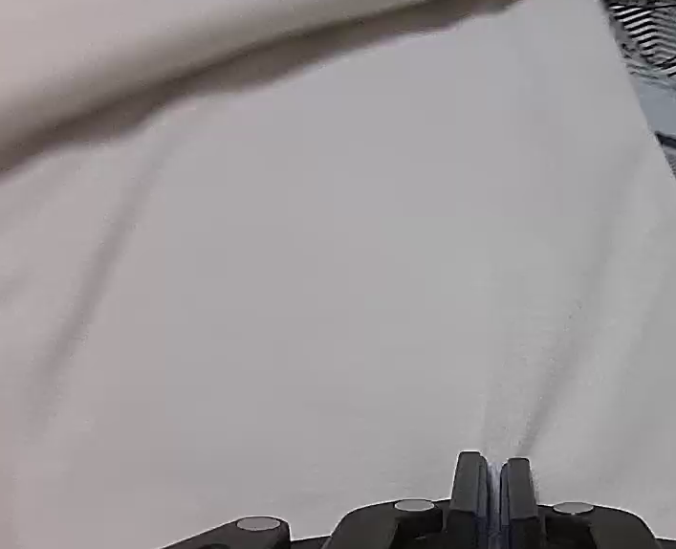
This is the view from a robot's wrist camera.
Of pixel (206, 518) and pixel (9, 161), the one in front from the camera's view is pixel (206, 518).
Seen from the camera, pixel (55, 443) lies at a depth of 18.4 cm.
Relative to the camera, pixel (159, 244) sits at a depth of 20.2 cm.
